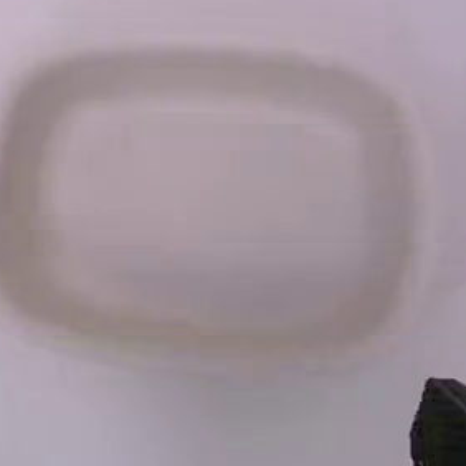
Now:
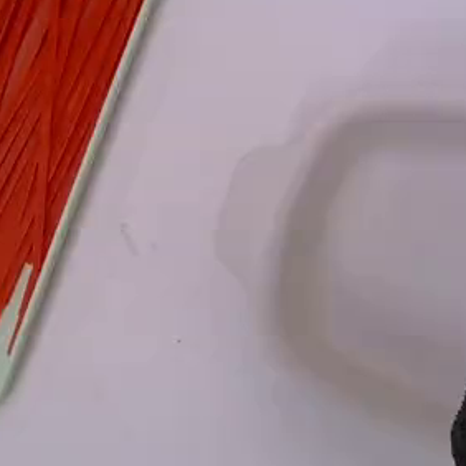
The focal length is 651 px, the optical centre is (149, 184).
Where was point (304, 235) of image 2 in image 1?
[21, 193]
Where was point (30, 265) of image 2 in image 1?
out of view
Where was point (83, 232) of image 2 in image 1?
out of view
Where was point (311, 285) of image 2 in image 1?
[39, 240]
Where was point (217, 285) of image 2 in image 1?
out of view
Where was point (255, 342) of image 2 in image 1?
out of view
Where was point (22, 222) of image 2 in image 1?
out of view
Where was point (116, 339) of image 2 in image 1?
out of view
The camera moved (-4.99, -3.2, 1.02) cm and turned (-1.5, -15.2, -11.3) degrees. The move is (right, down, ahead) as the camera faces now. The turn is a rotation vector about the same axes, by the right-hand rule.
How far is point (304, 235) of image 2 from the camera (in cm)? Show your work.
Match in image 1: (21, 193)
Lens distortion: small
Corrected for the turn = (21, 193) rotated by (1.5, 15.2, 11.3) degrees = (197, 168)
Shift in x = 197 - 304 = -107 px
Pixels from centre = 197 - 149 = 48 px
Depth = (focal length × move right - pixels from centre × move ahead) / shift = (651 × (-4.99) - 48 × 1.02) / (-107) = (-3248.49 - 48.96) / (-107) = -3297.45 / (-107) = 30.8 cm
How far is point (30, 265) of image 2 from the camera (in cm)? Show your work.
Match in image 1: out of view, so can't triangulate
Depth by eye ≈ 36.0 cm
